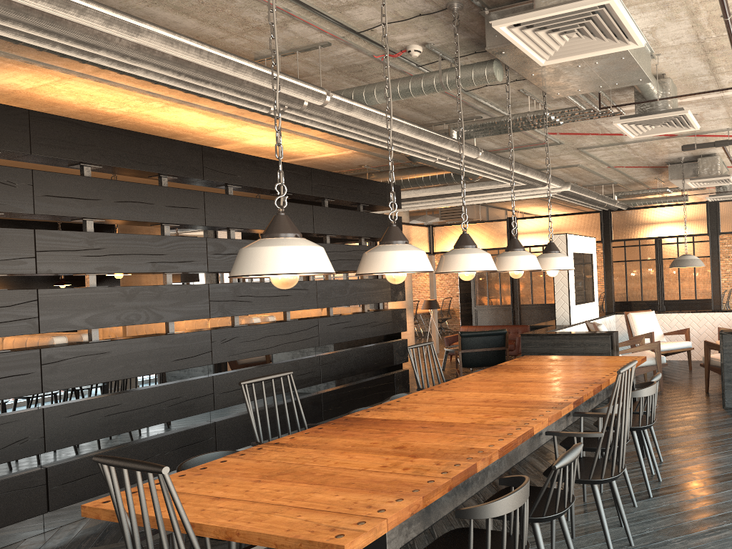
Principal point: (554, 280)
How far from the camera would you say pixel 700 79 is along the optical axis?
16.3ft

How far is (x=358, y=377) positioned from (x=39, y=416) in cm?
310

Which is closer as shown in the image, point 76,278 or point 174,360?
point 174,360

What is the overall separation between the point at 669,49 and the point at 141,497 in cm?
398

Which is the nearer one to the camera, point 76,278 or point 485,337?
point 485,337

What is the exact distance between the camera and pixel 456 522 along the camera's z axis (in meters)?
3.72

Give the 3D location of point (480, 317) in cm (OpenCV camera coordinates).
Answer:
(-167, 84, 1348)

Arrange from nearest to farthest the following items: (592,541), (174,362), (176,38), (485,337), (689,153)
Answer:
(176,38) → (592,541) → (174,362) → (689,153) → (485,337)

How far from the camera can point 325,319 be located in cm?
620

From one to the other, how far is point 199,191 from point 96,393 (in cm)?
172

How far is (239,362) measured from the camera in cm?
528

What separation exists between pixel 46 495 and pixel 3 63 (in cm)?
286

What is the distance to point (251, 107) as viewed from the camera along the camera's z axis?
12.9ft

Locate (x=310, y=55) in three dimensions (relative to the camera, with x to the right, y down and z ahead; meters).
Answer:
(-1.68, -1.54, 4.07)

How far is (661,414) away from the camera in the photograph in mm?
6298

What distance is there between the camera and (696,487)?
412cm

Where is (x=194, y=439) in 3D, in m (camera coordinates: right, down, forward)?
(-2.90, 1.28, 4.80)

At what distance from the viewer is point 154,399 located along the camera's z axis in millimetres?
4514

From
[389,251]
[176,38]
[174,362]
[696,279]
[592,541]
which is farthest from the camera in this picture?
[696,279]

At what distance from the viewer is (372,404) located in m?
6.92

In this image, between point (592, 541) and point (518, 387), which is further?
point (518, 387)

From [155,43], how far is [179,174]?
2232 millimetres

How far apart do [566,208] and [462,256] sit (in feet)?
35.3
